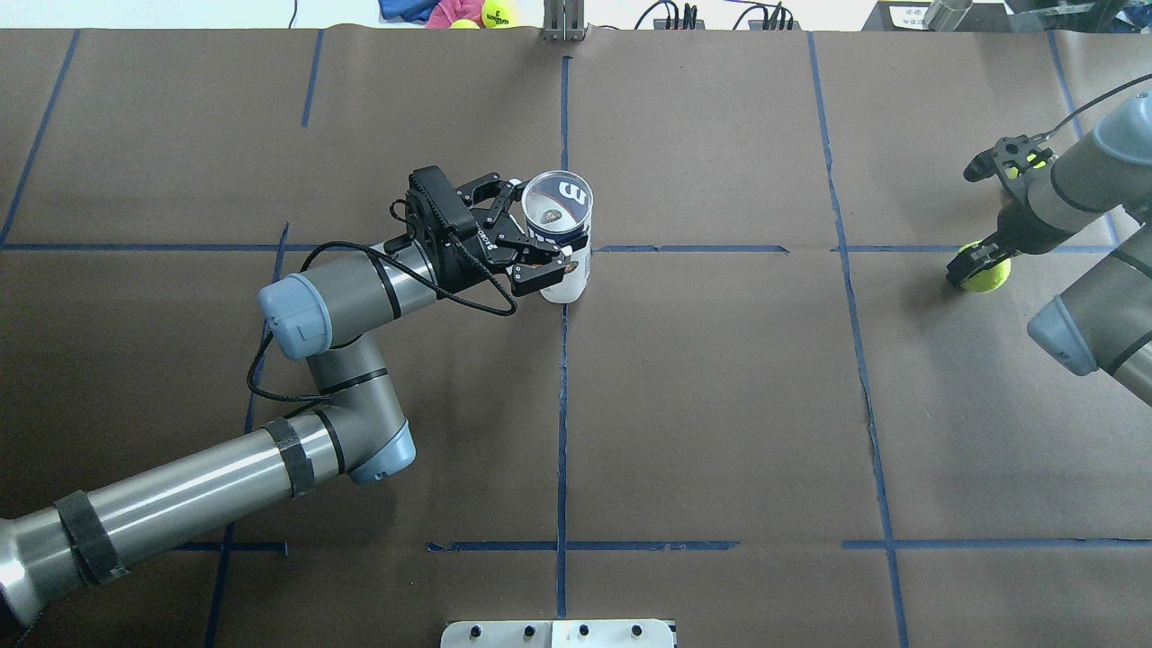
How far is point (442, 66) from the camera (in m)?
1.017
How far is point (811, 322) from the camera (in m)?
0.859
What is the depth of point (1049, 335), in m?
0.630
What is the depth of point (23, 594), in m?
0.488
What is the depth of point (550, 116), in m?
0.979
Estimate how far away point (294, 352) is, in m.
0.573
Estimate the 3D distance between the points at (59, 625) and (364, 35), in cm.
90.1
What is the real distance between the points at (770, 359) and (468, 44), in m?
0.692
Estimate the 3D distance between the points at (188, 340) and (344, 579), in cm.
38.4
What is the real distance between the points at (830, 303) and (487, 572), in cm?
57.1
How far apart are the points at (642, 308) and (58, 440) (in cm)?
76.5
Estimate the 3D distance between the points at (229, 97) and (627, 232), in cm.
65.9
